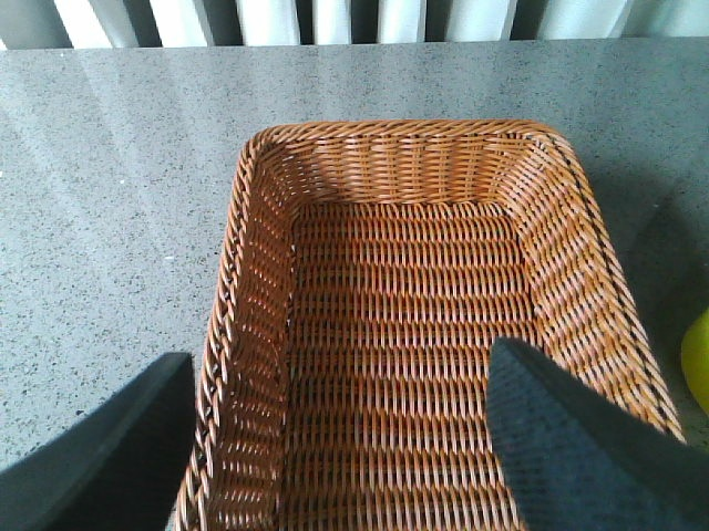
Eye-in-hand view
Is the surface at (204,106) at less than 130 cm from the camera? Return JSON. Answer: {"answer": true}
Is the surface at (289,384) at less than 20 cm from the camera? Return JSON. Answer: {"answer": false}
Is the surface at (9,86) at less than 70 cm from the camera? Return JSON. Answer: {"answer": true}
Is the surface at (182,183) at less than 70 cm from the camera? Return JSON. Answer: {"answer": true}
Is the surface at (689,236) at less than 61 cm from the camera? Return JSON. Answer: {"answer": true}
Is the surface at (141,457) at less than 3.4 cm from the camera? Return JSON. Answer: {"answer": false}
